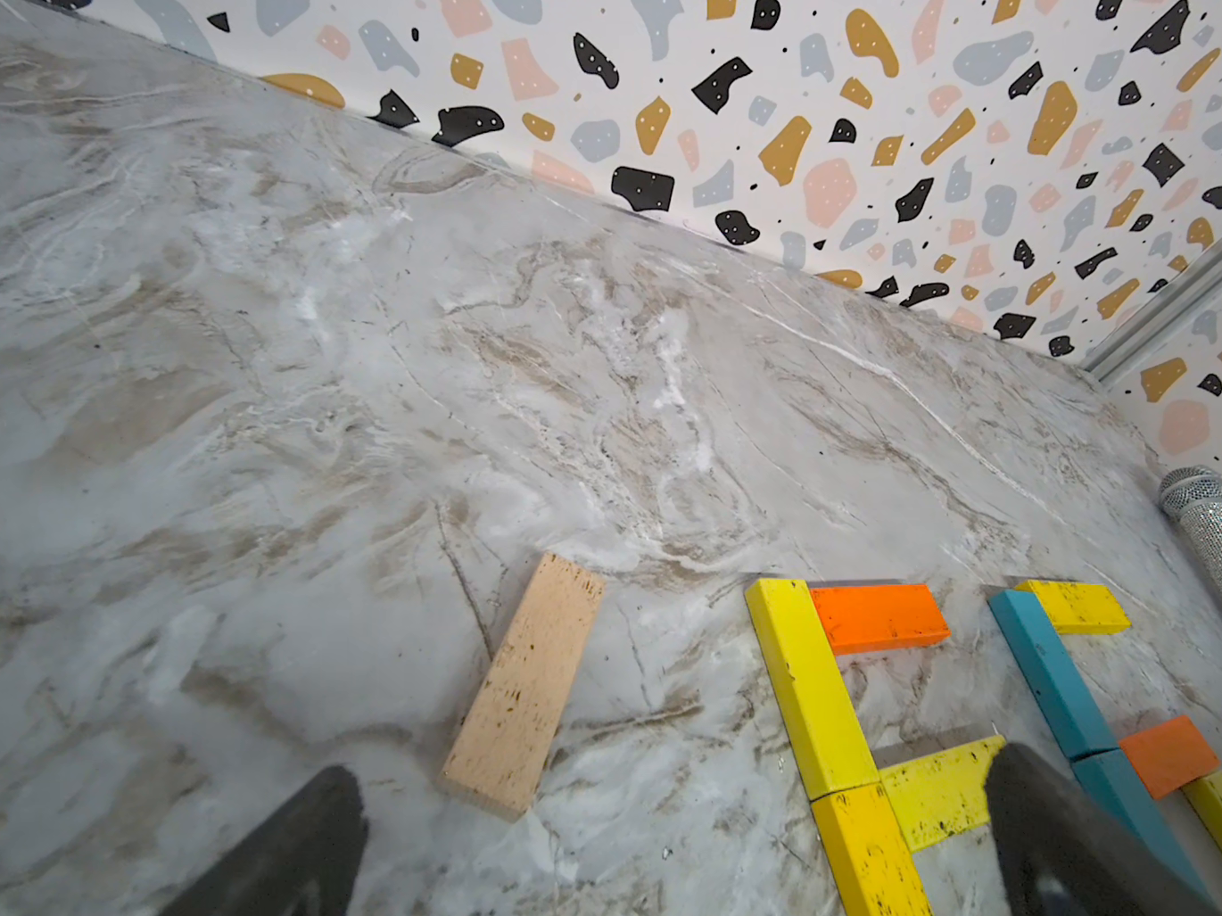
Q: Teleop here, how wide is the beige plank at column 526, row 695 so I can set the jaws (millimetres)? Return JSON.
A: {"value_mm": 30}
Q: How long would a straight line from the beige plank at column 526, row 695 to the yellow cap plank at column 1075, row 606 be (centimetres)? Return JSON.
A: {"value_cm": 37}
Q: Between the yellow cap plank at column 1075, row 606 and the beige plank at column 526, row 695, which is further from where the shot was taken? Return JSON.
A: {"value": "yellow cap plank"}
